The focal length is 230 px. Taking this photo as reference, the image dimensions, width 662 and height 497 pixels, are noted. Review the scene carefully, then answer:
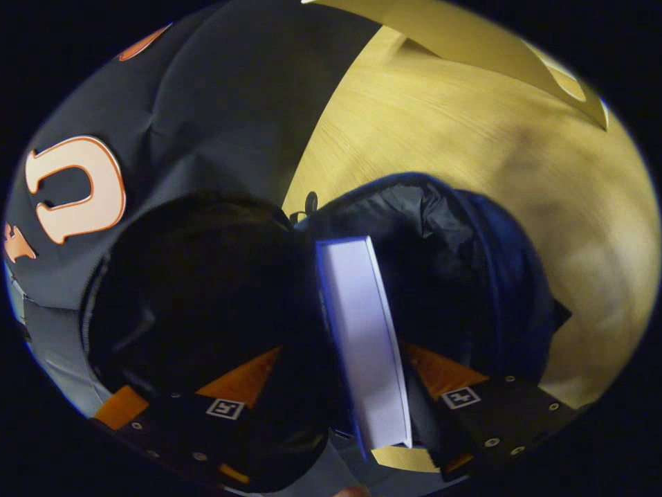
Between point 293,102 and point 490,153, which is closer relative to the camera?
point 490,153

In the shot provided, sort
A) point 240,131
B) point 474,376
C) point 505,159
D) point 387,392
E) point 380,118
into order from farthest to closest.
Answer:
1. point 240,131
2. point 380,118
3. point 505,159
4. point 387,392
5. point 474,376

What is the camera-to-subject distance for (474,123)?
0.478 feet

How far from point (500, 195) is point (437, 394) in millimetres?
172

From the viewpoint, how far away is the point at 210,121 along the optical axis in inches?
10.85

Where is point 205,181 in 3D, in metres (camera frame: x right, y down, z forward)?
(-0.254, -0.156, 0.381)

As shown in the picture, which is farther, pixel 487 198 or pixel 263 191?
pixel 263 191

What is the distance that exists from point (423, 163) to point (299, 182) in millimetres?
332

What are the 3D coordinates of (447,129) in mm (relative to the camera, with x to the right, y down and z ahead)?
(120, -140, 175)

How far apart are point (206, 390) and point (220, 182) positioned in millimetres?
444

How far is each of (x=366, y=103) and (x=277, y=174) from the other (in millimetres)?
282

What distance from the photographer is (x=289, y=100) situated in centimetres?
32.0

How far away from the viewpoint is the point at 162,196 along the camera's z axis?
0.338m

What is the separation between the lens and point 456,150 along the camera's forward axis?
17.2cm

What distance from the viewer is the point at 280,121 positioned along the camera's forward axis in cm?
35.8

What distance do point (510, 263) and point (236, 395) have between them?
18.4 centimetres

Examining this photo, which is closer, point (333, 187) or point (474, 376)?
point (474, 376)

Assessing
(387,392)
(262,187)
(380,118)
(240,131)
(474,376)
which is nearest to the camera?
(474,376)

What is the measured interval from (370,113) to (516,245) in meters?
0.285

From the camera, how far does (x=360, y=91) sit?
280mm

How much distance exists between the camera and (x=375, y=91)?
252 mm

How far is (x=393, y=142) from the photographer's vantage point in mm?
245

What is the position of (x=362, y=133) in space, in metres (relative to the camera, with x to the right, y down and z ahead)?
(0.048, -0.198, 0.292)
